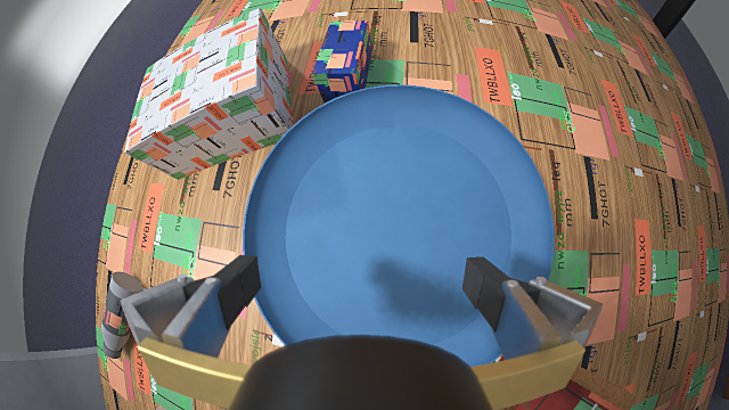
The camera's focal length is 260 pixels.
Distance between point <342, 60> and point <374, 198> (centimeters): 13
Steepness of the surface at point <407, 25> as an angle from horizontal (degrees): 0
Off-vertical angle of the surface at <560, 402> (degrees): 29
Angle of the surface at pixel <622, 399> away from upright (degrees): 90
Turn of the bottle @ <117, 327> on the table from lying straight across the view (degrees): 63
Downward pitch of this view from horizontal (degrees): 75
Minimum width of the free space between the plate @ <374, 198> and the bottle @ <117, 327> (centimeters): 18
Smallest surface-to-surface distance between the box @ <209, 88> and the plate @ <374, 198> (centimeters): 1
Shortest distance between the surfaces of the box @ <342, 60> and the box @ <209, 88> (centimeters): 4
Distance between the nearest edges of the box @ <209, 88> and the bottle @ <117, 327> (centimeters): 14
